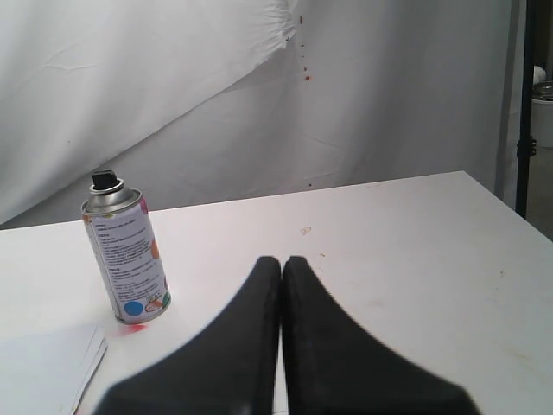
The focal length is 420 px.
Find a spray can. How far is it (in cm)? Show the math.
Location: (116, 218)
Edges: (100, 171), (151, 319)
Apparent size = √((151 − 100)² + (319 − 171)²) = 157 px
Actual size ≈ 16.2 cm
Distance from the camera = focal length × actual size ÷ apparent size = 420 × 16.2 ÷ 157 = 43.3 cm
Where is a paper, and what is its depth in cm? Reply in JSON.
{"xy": [47, 369], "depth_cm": 40.1}
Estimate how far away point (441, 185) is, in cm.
66.2
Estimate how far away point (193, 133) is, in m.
0.955
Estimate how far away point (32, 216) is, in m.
0.984
